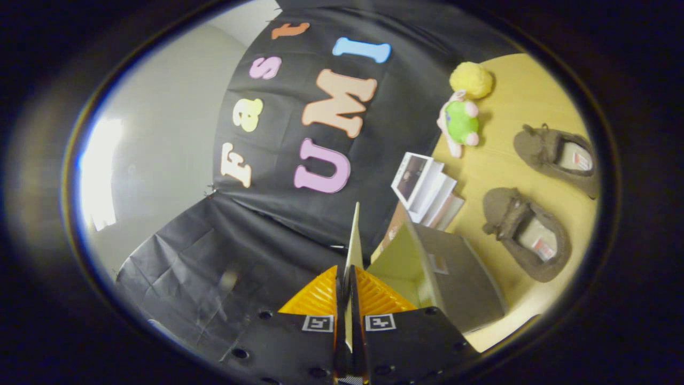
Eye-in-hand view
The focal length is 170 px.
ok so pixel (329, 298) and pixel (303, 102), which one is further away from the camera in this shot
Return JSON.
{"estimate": "pixel (303, 102)"}
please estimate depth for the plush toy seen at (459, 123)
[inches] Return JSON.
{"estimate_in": 14.1}
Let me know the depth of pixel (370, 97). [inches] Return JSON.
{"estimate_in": 28.1}
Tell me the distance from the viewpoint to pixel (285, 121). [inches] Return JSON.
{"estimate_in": 32.6}
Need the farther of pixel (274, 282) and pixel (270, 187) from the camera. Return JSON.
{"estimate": "pixel (270, 187)"}
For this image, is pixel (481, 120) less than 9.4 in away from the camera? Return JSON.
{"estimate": false}
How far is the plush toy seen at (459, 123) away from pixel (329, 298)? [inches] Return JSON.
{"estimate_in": 20.2}
